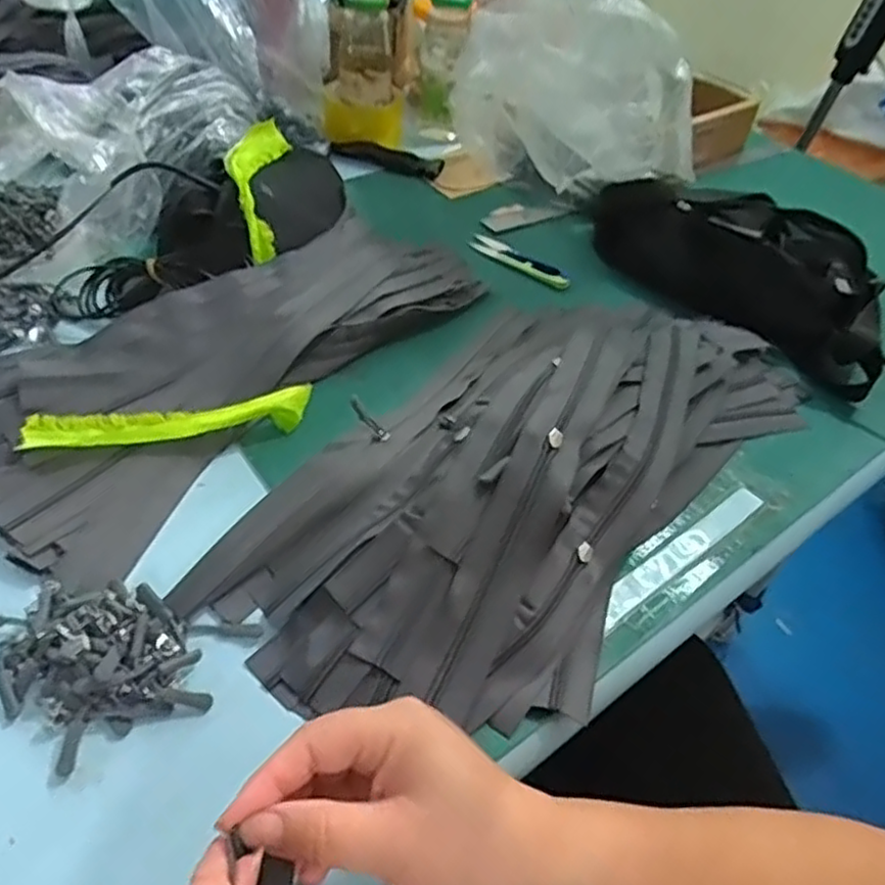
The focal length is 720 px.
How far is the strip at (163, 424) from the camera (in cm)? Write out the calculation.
Opposite edges: (19, 438), (306, 408)
Real size ≈ 20.2 cm
Apparent size = √((306 - 19)² + (438 - 408)²) = 289 px
Distance = focal length · real size / apparent size = 720 · 20.2 / 289 = 50.3 cm
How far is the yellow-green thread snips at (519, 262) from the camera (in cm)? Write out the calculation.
Opposite edges: (472, 239), (569, 286)
Real size ≈ 10.9 cm
Apparent size = √((569 - 472)² + (286 - 239)²) = 108 px
Distance = focal length · real size / apparent size = 720 · 10.9 / 108 = 72.7 cm
